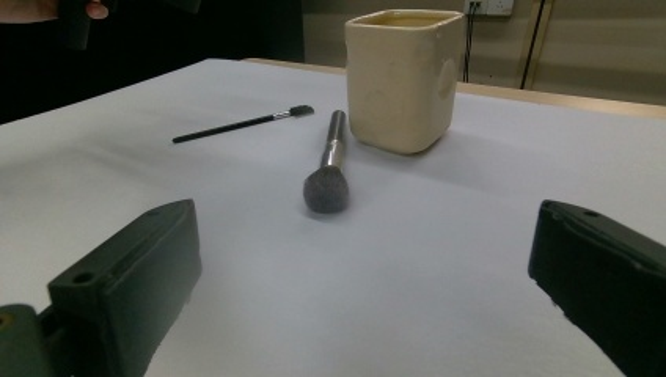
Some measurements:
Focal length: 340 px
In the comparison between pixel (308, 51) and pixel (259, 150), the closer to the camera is pixel (259, 150).
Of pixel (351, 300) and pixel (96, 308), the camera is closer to pixel (96, 308).
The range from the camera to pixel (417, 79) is two hundred sixty-four millimetres.
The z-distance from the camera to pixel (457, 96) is four hundred twenty millimetres.
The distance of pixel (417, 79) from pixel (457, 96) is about one hundred eighty-two millimetres.
